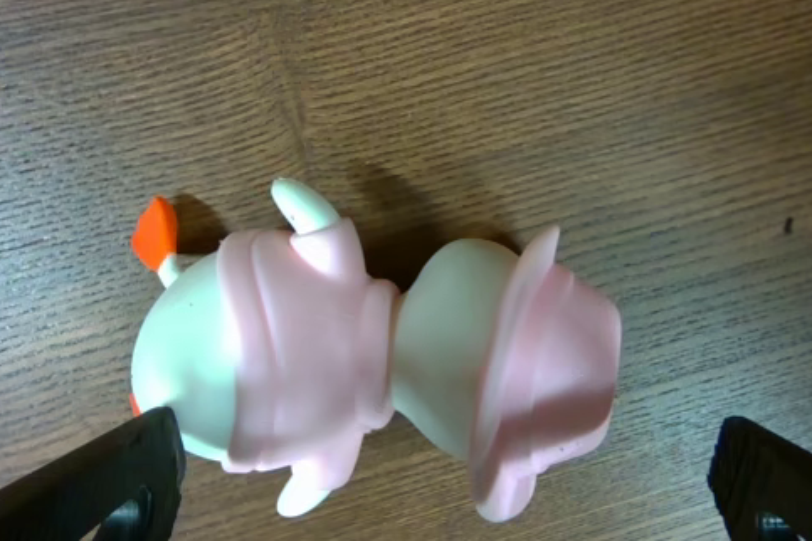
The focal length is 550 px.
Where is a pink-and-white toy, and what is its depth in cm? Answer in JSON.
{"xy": [288, 348], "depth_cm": 10.9}
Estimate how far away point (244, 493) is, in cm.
15.3
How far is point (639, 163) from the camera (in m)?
0.159
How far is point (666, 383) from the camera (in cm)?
16.8
